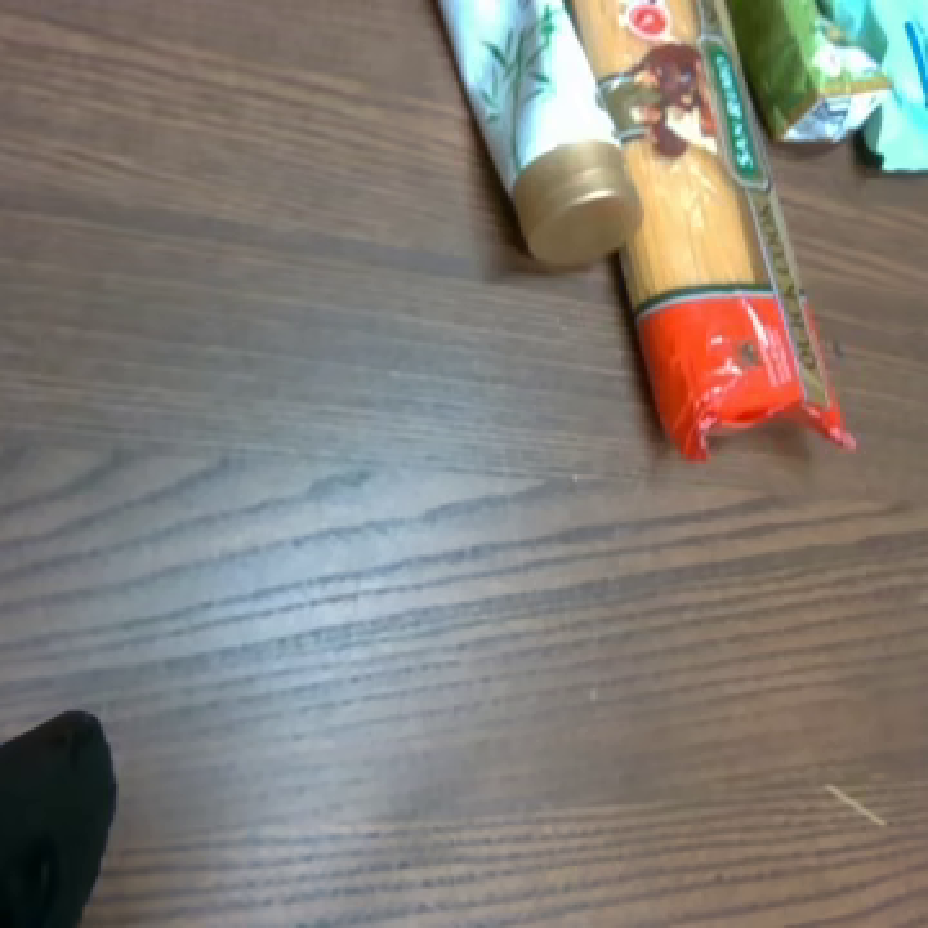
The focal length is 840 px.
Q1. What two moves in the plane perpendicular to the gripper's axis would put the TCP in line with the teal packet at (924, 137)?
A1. Translate 201 millimeters right and 35 millimeters up.

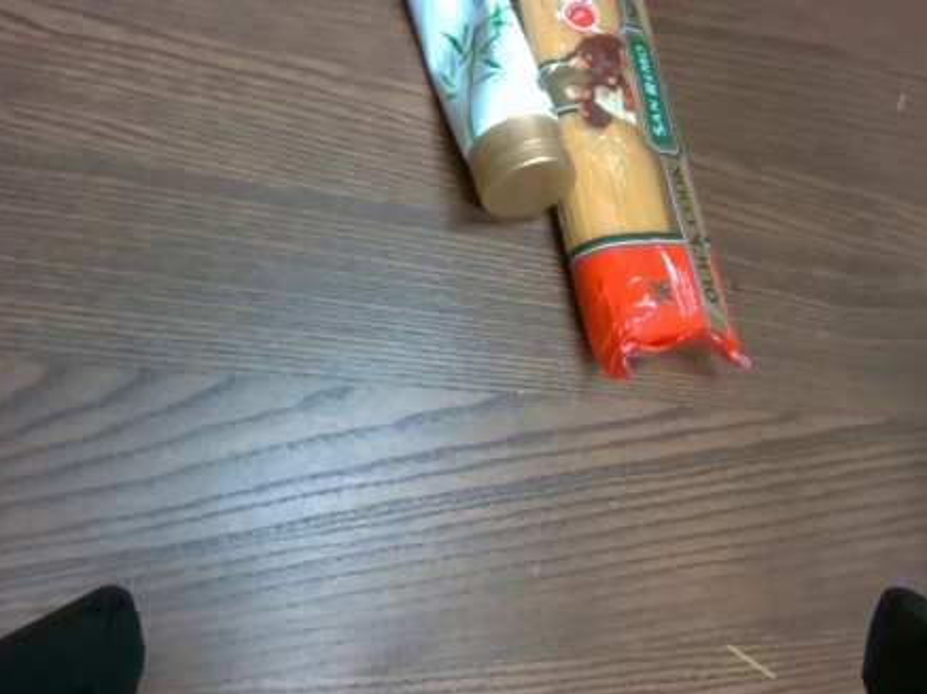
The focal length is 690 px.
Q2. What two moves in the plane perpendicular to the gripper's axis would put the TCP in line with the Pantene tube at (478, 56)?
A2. Translate 7 millimeters left and 68 millimeters up.

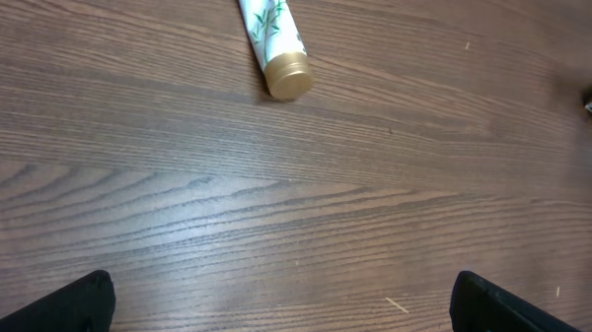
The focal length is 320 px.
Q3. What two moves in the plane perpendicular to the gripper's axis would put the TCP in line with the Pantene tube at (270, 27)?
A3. Translate 7 millimeters left and 66 millimeters up.

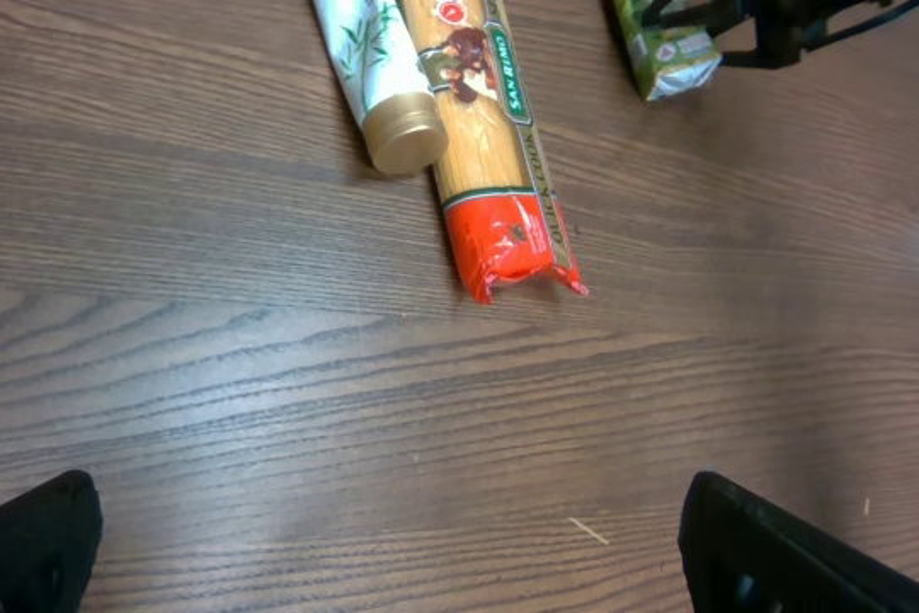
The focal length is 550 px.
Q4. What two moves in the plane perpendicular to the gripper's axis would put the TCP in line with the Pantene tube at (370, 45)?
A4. Translate 7 millimeters left and 68 millimeters up.

